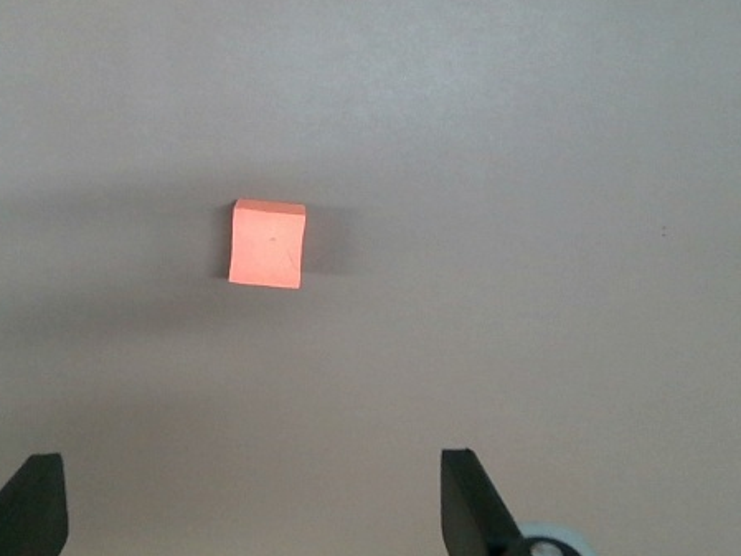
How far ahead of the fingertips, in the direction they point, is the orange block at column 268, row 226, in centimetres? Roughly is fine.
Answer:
36
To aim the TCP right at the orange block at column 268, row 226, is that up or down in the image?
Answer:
up
